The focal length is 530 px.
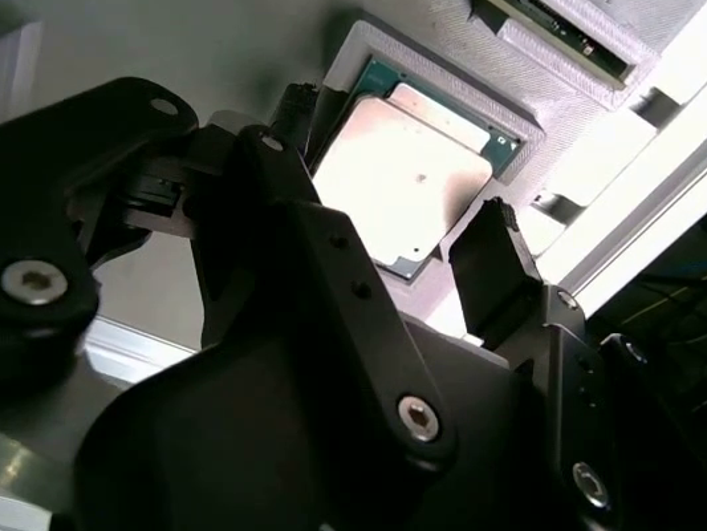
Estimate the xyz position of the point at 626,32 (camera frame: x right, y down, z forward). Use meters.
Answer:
(0.058, -0.050, 0.111)

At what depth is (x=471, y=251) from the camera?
148 millimetres

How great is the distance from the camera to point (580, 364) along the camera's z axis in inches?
3.94

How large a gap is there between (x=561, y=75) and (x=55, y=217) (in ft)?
0.343

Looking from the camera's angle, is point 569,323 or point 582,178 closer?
point 569,323

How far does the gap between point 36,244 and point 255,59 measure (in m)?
0.088

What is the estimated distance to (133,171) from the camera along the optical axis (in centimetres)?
10.1

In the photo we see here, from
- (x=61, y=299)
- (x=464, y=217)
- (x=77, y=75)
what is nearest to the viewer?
(x=61, y=299)

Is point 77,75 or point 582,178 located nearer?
point 77,75

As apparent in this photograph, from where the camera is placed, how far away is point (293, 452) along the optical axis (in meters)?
0.066

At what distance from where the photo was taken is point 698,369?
141.5 centimetres

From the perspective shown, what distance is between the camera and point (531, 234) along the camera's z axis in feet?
0.586

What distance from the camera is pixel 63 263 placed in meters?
0.066

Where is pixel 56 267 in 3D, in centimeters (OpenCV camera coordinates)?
(-3.7, 0.0, 6.5)

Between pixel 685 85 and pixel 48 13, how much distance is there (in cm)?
17.1

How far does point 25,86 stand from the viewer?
5.47 inches

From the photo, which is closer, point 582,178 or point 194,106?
point 194,106

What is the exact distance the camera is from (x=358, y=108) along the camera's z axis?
0.130 m

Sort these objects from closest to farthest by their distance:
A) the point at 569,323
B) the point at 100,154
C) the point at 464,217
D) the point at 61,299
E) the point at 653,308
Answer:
1. the point at 61,299
2. the point at 100,154
3. the point at 569,323
4. the point at 464,217
5. the point at 653,308

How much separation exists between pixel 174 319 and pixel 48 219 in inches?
5.04

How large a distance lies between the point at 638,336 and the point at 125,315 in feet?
4.663

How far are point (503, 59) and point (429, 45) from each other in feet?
0.066

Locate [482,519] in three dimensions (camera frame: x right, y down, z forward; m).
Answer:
(0.017, 0.034, 0.070)
